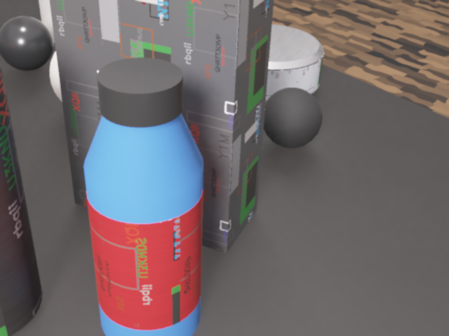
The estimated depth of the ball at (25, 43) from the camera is 18.4in.
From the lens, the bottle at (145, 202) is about 8.6in away.
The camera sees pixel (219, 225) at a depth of 12.2in.
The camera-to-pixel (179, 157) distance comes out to 8.6in.
